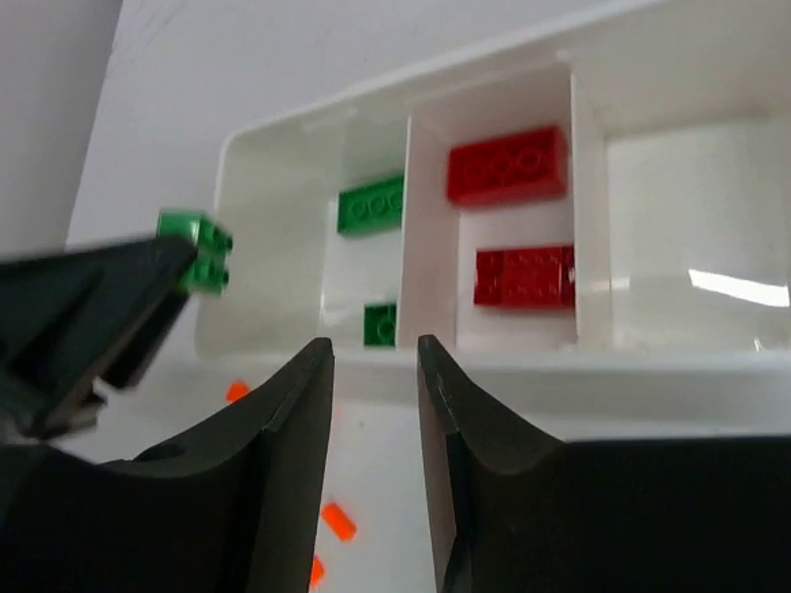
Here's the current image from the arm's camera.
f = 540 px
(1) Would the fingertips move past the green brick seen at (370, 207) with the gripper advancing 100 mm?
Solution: No.
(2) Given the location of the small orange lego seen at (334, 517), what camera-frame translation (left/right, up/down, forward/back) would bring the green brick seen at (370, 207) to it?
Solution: 22 mm left, 195 mm down, 26 mm back.
